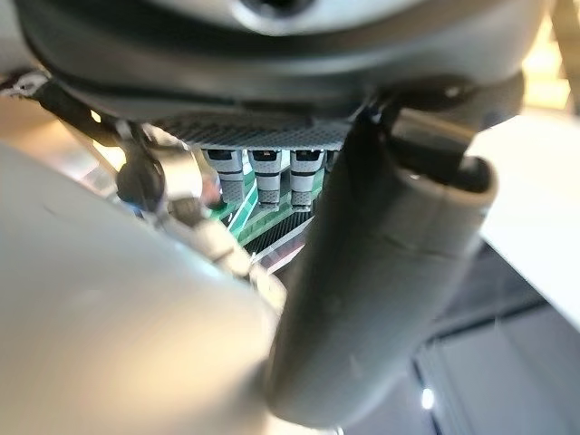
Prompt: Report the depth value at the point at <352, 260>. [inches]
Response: Close to 2.2 inches.

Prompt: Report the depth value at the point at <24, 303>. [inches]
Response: Close to 3.3 inches.

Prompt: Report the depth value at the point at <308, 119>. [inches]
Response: Close to 2.4 inches.

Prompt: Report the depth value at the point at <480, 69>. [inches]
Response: Close to 1.8 inches.

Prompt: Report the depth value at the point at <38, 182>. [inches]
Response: Close to 4.5 inches.

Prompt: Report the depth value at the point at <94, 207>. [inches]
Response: Close to 4.0 inches.

